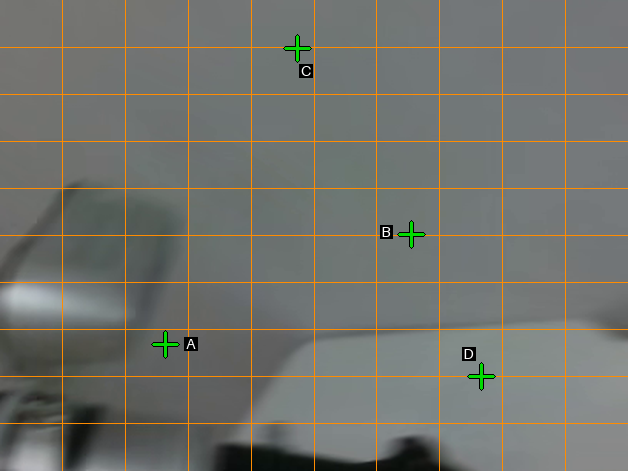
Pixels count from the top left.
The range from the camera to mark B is 686 millimetres.
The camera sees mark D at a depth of 697 millimetres.
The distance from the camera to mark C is 585 millimetres.
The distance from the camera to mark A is 1032 millimetres.
